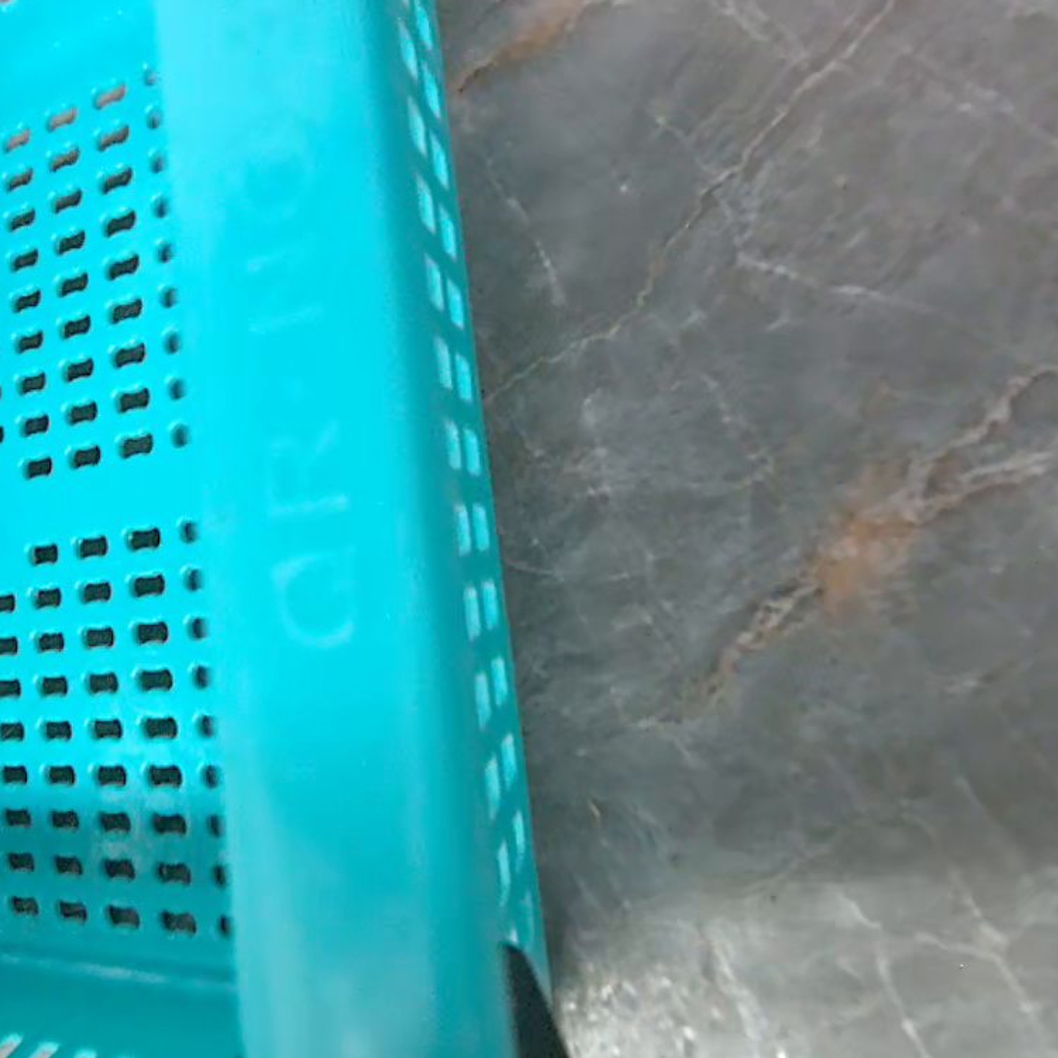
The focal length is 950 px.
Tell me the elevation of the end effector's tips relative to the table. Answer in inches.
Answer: I'd estimate 2.6 inches.
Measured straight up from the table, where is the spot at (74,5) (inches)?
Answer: Its height is 1.4 inches.
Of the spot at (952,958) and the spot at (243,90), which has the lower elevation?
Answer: It's the spot at (952,958).
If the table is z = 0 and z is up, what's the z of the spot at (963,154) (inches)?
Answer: It's 0.0 inches up.
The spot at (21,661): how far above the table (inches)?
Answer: It's 0.8 inches up.
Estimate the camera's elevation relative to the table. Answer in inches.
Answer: The camera is at 6.0 inches.
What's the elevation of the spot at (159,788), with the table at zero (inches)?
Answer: It's 0.7 inches up.
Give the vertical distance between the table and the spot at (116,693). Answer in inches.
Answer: Its height is 0.7 inches.
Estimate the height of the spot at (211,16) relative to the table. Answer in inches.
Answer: Its height is 4.2 inches.
